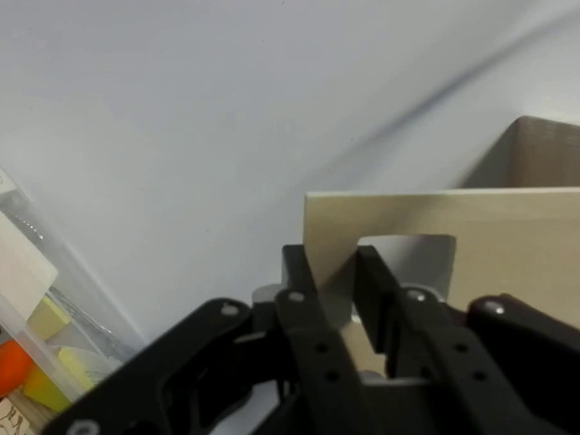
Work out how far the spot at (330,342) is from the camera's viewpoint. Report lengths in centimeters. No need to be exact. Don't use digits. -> ten centimetres
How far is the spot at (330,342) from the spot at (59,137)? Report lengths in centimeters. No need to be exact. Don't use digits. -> twenty-five centimetres
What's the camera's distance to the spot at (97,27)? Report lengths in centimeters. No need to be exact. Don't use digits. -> twenty-six centimetres
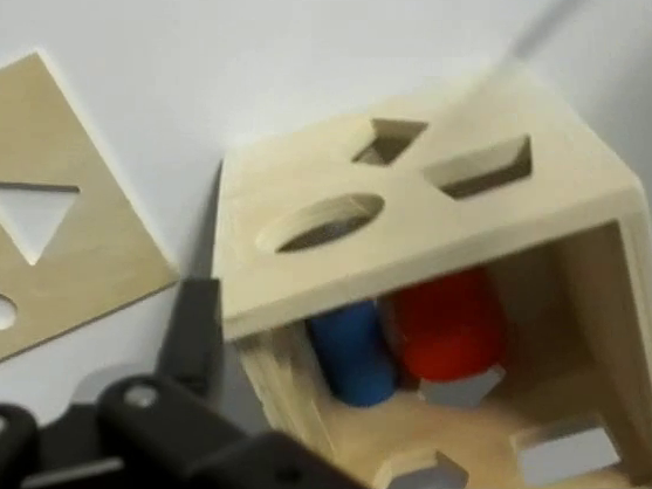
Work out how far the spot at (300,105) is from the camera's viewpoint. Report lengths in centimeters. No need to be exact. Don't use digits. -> thirty-eight centimetres
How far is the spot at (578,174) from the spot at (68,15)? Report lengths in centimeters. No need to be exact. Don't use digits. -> twenty-two centimetres
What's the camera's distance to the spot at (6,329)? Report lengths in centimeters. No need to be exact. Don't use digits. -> forty-two centimetres
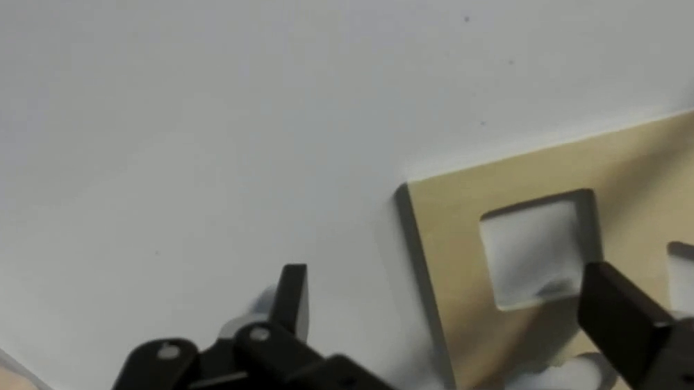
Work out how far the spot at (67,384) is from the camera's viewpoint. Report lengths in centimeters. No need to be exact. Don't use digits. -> eighteen centimetres
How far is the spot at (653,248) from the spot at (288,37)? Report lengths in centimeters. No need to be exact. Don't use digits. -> thirteen centimetres
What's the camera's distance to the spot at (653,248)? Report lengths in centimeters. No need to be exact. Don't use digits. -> sixteen centimetres
